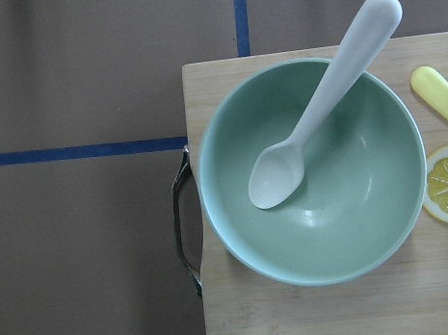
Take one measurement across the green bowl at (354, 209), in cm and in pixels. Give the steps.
True size ≈ 13.3 cm
Edges: (312, 59), (312, 285)
Size in the image = 285 − 59 = 226 px
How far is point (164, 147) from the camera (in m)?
0.359
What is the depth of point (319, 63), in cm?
26.7
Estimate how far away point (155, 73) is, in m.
0.363
